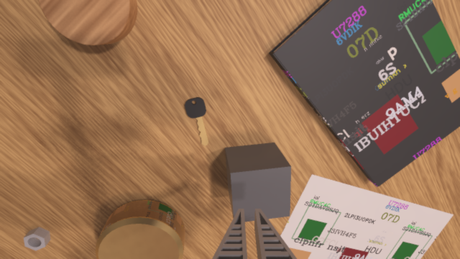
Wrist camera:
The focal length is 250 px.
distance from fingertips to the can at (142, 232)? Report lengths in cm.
13.6 cm
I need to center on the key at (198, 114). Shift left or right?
left
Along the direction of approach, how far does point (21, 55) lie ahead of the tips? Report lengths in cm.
9.3 cm
